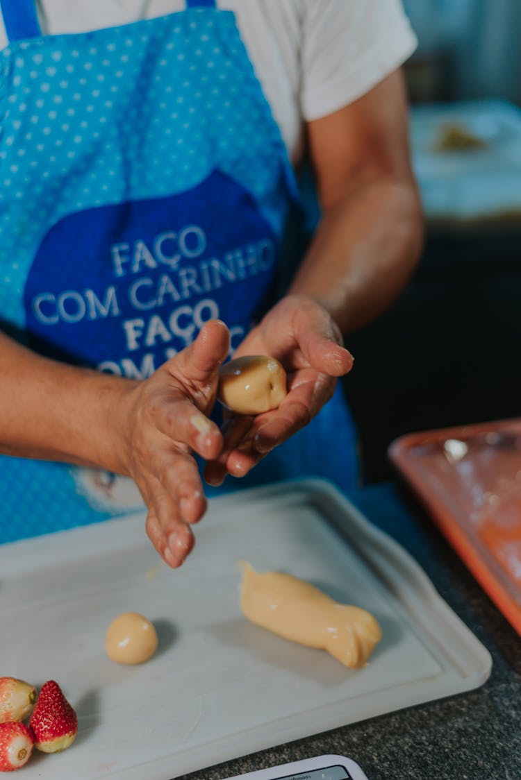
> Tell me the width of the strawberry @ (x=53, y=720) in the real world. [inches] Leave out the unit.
1.1
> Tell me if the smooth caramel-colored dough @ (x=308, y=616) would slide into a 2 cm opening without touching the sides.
No.
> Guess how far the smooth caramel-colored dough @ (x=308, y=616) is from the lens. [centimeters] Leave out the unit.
81.2
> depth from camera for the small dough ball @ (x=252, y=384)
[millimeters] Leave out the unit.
797
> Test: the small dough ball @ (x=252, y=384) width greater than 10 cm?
No.
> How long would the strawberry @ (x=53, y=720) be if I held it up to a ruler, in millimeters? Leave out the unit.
44
